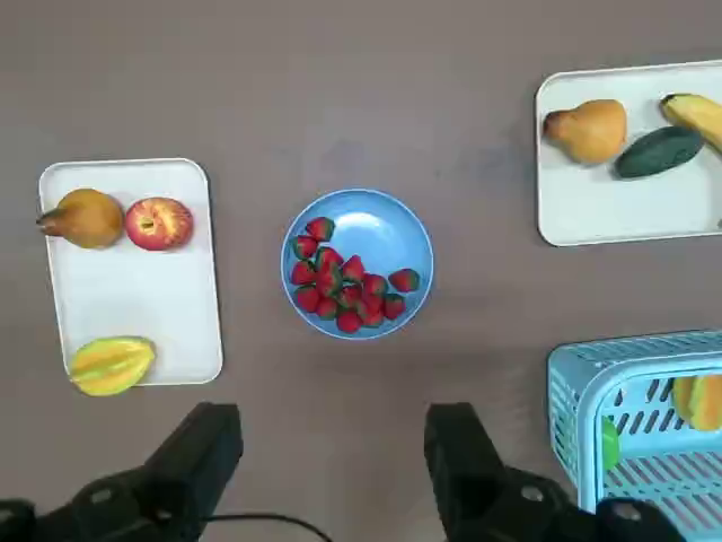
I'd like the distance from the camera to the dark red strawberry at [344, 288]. Its depth is about 56.9 cm.
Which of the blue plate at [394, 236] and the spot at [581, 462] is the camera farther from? The blue plate at [394, 236] is further.
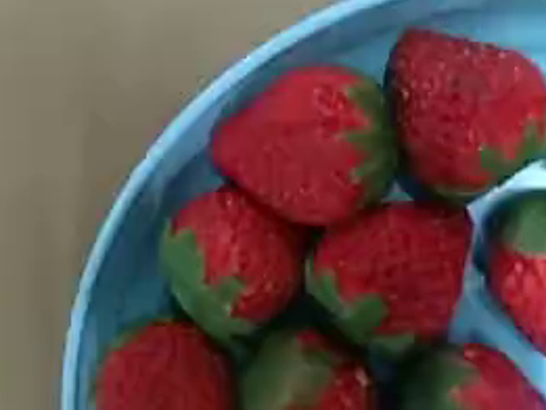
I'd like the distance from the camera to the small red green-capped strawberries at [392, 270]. Its depth is about 15.6 cm.
